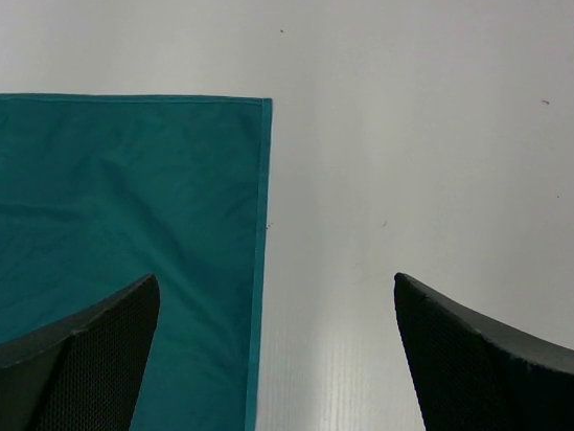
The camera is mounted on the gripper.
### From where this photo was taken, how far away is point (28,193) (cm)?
38.7cm

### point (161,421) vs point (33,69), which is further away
point (33,69)

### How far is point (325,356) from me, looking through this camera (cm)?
35.5cm

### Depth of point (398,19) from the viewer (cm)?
40.6cm

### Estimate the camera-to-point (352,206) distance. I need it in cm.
37.6cm

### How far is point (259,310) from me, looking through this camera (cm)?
36.3cm

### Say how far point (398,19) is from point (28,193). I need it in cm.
40.1cm

